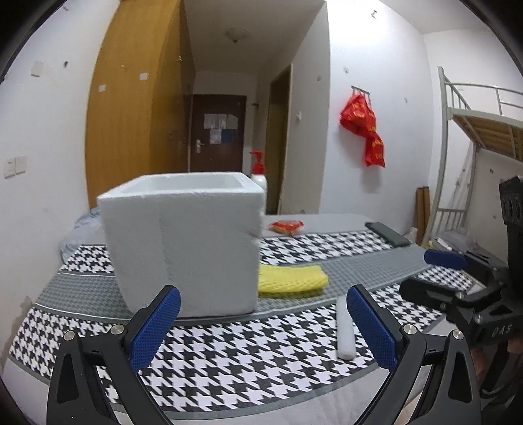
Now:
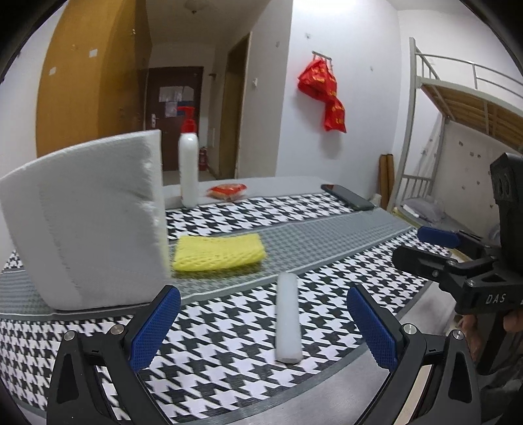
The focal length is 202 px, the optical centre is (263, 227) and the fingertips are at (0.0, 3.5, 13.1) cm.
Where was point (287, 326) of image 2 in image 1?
[345, 334]
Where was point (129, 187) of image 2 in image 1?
[248, 229]
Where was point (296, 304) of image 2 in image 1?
[351, 320]
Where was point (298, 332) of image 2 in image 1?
[352, 339]
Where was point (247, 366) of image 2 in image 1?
[317, 361]
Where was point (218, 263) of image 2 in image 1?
[292, 287]
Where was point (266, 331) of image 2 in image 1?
[330, 338]
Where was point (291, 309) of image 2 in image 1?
[347, 323]
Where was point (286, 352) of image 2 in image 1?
[345, 352]
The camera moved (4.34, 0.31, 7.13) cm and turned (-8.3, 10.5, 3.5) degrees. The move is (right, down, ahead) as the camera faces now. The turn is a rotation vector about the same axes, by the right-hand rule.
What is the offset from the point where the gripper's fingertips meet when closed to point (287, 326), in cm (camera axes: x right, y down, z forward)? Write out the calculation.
Match in image 1: (345, 334)
Lens distortion: too large to triangulate
Depth ≈ 16.0 cm
Right of the camera ≈ 2.2 cm
Down from the camera ≈ 8.6 cm
Offset = (right, down, depth) − fingertips = (2.2, 8.6, 16.0) − (0.0, 3.5, 13.1) = (2.2, 5.1, 2.9) cm
Between the fingers? no
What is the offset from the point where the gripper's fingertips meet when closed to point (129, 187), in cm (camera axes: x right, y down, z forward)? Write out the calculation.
Match in image 1: (248, 229)
Lens distortion: too large to triangulate
Depth ≈ 11.9 cm
Right of the camera ≈ -9.5 cm
Down from the camera ≈ -2.8 cm
Offset = (right, down, depth) − fingertips = (-9.5, -2.8, 11.9) − (0.0, 3.5, 13.1) = (-9.5, -6.3, -1.2) cm
Between the fingers? no
